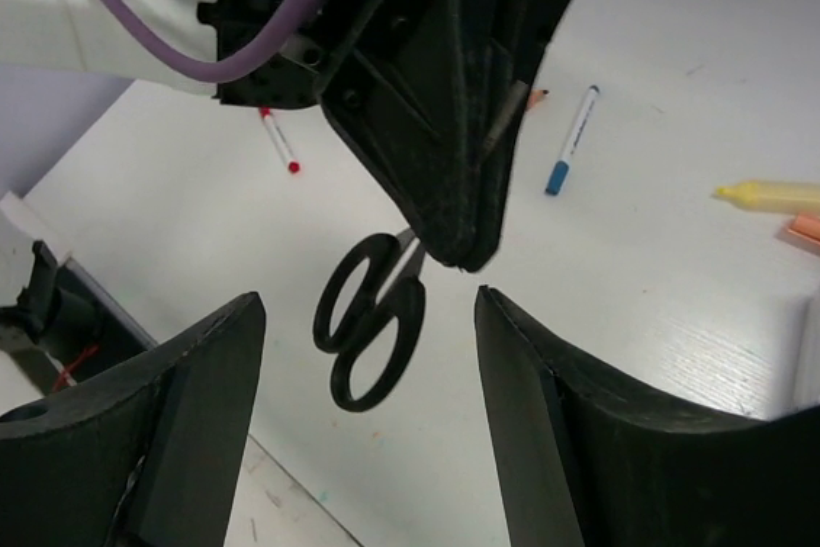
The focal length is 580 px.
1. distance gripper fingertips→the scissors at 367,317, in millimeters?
Around 44 millimeters
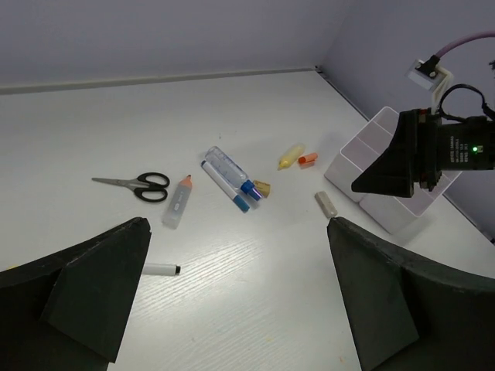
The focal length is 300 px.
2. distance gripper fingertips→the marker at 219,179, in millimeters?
Around 388 millimeters
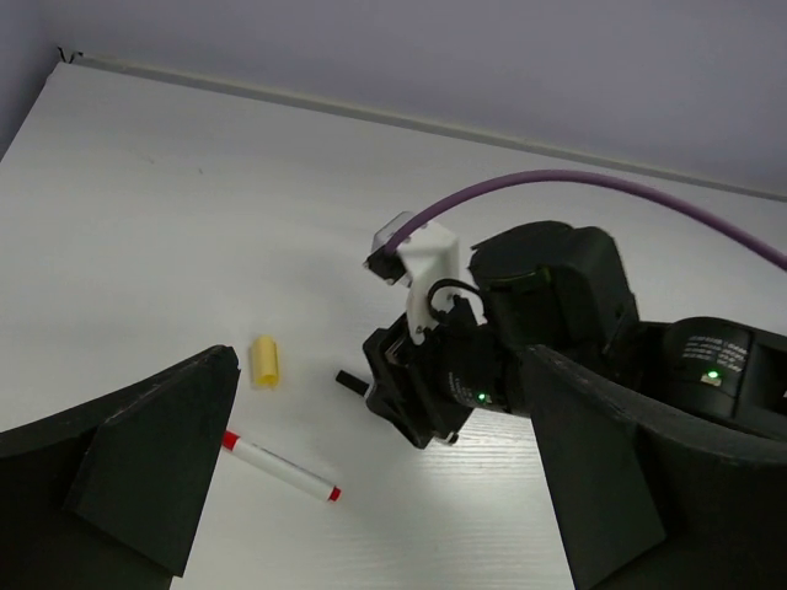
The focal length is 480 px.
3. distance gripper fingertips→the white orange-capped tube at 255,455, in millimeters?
Around 276 millimeters
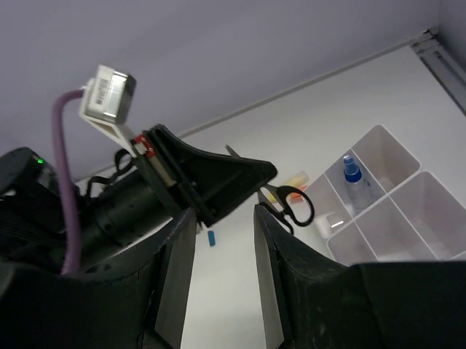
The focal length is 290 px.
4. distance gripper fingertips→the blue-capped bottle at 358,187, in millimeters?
Around 323 millimeters
